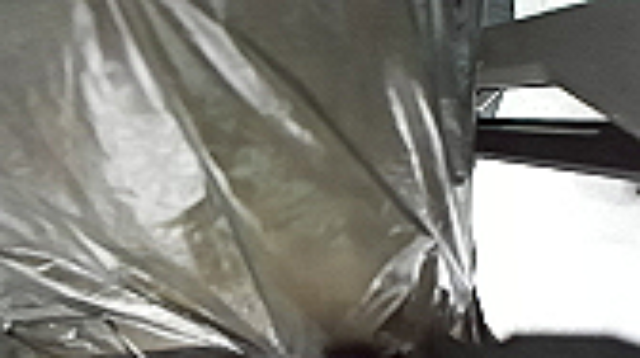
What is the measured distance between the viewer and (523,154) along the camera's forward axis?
0.178m

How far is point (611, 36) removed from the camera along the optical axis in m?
0.133

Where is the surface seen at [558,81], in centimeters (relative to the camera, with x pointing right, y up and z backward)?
(10.4, 4.2, -15.0)

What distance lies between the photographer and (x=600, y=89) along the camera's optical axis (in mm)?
136

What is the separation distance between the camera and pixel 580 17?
0.140m

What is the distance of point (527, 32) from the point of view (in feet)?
0.521

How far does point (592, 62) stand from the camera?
5.45 inches

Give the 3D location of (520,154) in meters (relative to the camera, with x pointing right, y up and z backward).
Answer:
(0.104, 0.013, -0.179)

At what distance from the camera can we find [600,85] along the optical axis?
0.447 feet

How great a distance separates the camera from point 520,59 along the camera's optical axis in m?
0.163

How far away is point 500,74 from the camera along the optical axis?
172mm

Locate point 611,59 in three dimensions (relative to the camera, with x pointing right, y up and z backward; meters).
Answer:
(0.113, 0.046, -0.133)
